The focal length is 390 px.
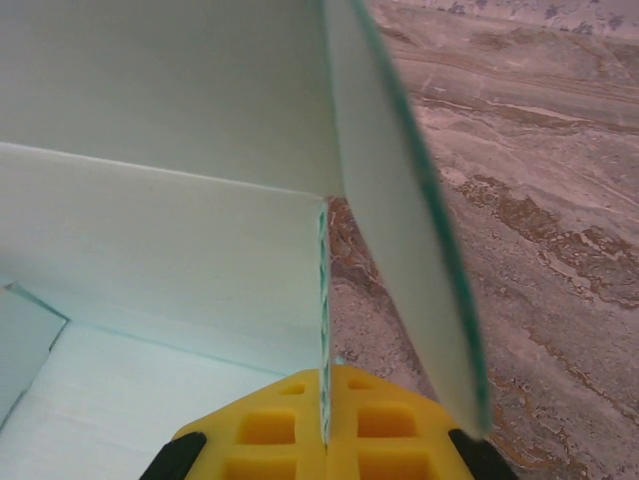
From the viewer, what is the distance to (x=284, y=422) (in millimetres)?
71

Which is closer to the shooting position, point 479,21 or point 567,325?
point 567,325

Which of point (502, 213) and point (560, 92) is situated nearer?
point (502, 213)

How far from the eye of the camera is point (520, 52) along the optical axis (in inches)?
12.51

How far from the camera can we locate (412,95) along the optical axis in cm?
29.5

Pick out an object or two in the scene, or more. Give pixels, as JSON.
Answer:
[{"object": "upright wall", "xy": [161, 230]}]

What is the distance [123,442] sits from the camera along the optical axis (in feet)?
0.534

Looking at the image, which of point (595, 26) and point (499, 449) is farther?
point (595, 26)

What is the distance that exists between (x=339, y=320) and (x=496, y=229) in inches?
4.21

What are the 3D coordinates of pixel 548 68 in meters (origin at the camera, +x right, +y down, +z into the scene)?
(0.180, -0.136, 0.305)

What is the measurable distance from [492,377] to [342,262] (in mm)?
94

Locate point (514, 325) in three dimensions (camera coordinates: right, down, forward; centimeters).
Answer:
(9.7, 4.3, 19.5)

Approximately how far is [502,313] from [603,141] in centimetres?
15.5

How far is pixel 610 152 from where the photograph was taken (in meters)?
0.253

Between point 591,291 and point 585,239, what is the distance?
3.3 centimetres

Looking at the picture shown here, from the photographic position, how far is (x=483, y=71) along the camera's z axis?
1.008 ft

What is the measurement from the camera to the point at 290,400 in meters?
0.074

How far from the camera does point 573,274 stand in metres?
0.208
